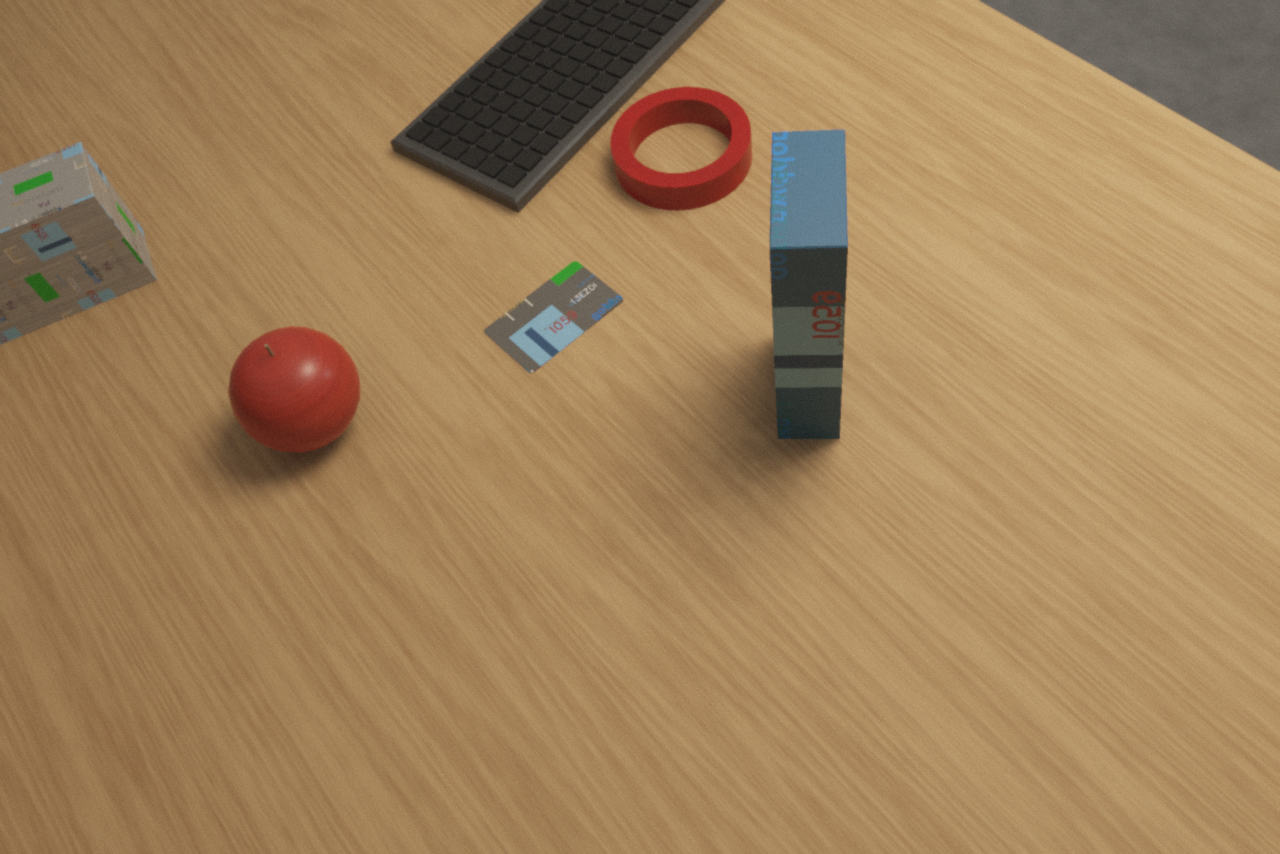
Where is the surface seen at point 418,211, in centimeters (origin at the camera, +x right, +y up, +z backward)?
(-16.7, 16.3, -86.3)

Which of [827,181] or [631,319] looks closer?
[827,181]

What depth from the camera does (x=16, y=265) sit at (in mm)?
798

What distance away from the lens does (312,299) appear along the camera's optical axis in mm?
829

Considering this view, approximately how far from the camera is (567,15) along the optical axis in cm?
93.9

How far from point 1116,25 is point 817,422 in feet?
5.82

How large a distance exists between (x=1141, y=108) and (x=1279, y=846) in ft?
1.69

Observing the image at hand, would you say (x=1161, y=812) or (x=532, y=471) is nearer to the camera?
(x=1161, y=812)

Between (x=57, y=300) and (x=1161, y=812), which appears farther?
(x=57, y=300)

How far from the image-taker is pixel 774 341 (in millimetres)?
631

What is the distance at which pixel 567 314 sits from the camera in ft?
2.60

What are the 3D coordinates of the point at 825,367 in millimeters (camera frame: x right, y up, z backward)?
(105, 34, -648)

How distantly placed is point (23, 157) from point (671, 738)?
74.0cm

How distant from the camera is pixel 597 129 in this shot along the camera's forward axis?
0.88 m

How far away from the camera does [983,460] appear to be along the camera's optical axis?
2.268 ft

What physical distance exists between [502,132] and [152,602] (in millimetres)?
421

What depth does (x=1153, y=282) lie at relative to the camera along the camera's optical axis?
0.75 m

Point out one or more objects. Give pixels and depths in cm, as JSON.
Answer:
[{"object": "box", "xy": [808, 280], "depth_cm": 58.5}, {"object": "keyboard", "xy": [546, 92], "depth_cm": 89.2}]
